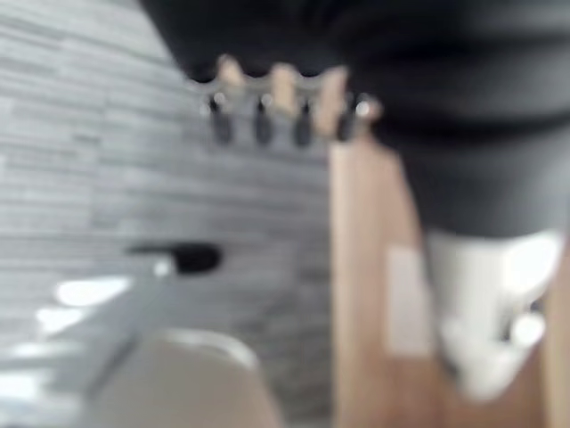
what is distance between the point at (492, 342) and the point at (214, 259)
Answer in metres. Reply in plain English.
The Euclidean distance from the point at (492, 342) to the point at (214, 259) measures 0.516 metres.
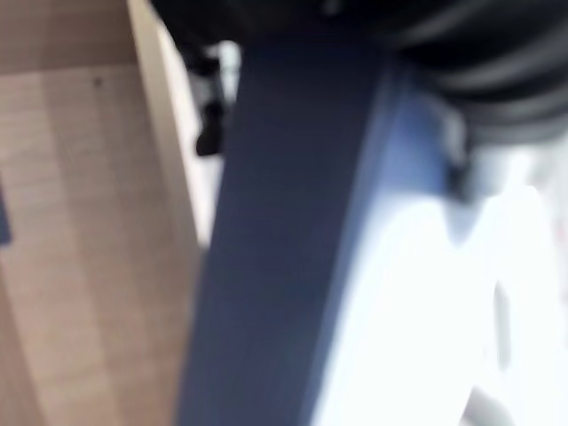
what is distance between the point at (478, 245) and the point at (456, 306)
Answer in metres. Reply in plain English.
The Euclidean distance from the point at (478, 245) to the point at (456, 306) measures 0.025 metres.
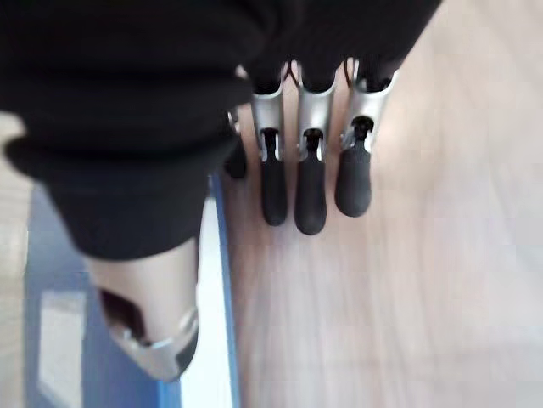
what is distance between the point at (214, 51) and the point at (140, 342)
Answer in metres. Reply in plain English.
The Euclidean distance from the point at (214, 51) to the point at (140, 342) measures 0.080 metres.
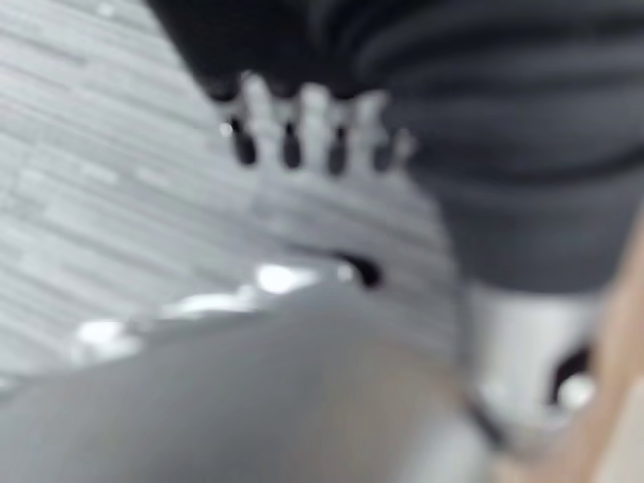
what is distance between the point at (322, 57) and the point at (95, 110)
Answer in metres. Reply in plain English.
The Euclidean distance from the point at (322, 57) to the point at (95, 110) measures 0.687 metres.
